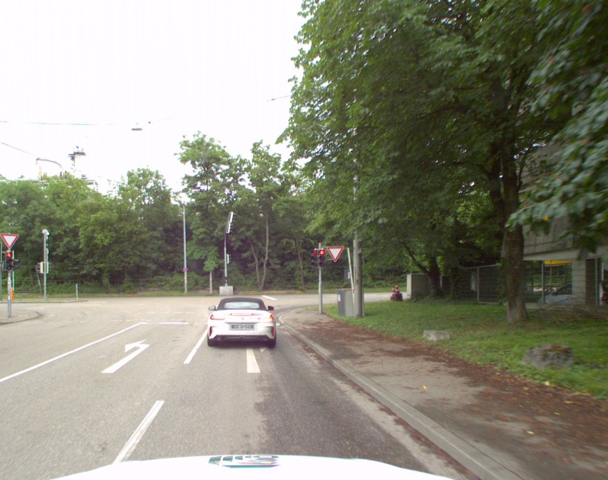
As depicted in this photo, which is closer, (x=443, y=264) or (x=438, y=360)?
(x=438, y=360)

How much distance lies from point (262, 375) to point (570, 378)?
4.38 m

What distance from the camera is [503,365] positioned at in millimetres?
7427

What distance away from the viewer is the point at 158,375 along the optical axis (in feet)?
23.6

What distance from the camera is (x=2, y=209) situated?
4076 cm

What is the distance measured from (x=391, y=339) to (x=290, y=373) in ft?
15.4

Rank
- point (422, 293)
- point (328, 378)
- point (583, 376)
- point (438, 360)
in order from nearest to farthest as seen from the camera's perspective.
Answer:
point (583, 376) → point (328, 378) → point (438, 360) → point (422, 293)

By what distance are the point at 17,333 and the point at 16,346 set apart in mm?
3860

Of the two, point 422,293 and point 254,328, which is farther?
point 422,293

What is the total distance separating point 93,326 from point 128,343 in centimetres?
581

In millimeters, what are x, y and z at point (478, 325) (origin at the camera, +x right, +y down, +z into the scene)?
(4649, 2368, 12486)

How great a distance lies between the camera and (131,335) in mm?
13080

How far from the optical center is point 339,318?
18369mm

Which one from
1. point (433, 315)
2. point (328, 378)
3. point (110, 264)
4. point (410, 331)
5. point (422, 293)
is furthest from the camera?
point (110, 264)

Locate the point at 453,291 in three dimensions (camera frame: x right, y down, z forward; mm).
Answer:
(7881, 2857, 24899)

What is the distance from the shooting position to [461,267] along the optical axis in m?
22.5

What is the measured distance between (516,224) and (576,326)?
6.03 m

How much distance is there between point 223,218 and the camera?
4904 cm

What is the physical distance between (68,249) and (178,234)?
41.4 ft

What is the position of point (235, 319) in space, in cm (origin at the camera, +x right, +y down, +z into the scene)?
(-182, 201, 1081)

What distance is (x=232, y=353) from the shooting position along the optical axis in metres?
9.89

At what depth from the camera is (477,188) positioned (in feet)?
55.1

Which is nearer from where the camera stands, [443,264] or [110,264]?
[443,264]
